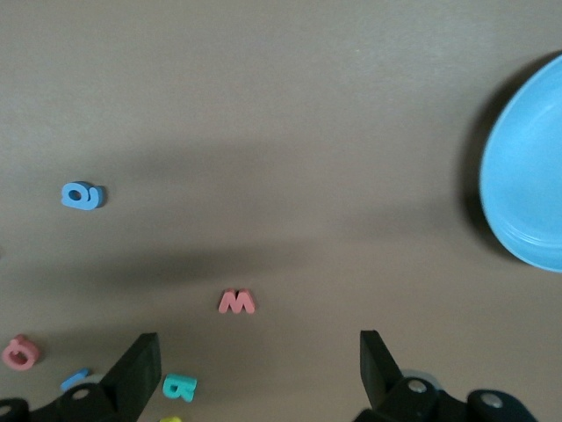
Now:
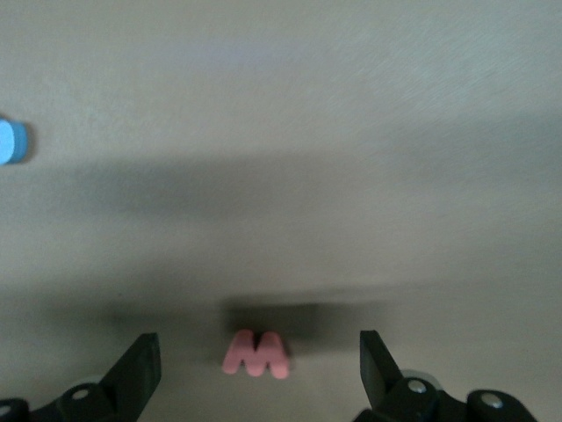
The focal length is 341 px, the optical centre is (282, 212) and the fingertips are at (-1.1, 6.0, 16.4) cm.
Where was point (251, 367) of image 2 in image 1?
[235, 308]
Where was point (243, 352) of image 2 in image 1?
[229, 300]
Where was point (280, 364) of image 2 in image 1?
[249, 305]
